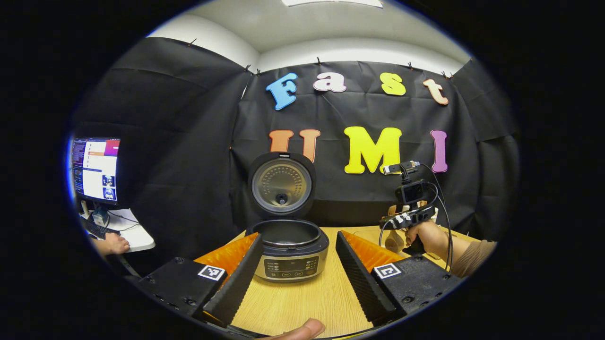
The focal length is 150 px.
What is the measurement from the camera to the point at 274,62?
104.2 cm

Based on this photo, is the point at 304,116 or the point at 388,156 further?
the point at 304,116

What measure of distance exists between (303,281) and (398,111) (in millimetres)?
994

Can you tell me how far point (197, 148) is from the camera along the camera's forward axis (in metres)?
0.712

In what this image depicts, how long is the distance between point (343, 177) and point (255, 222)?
1.701 ft

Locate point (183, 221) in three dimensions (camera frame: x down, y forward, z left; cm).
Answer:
(32.2, 60.4, 67.2)

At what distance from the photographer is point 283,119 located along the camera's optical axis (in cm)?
90.2

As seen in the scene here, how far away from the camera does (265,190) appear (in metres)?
0.461

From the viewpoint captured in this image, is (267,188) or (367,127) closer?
(267,188)

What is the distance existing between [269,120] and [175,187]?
0.754m

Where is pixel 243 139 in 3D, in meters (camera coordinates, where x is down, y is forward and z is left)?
(-0.235, 0.904, 0.382)

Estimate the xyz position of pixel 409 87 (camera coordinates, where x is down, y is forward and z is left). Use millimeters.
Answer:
(-635, 644, -713)

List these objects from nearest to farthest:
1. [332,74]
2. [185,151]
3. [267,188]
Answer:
[267,188] < [185,151] < [332,74]

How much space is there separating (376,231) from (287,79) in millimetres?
1277

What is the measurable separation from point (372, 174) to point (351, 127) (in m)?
0.303

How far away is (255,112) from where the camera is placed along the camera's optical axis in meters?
0.950

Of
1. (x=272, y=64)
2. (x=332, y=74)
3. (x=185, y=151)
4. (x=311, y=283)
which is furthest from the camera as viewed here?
(x=272, y=64)

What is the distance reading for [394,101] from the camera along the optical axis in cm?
67.8

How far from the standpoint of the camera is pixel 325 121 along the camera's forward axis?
813 millimetres

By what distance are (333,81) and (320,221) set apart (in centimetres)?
100.1

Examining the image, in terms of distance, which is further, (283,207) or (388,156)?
(388,156)

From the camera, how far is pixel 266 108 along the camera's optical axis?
0.957m

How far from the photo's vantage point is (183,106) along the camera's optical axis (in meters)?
0.585
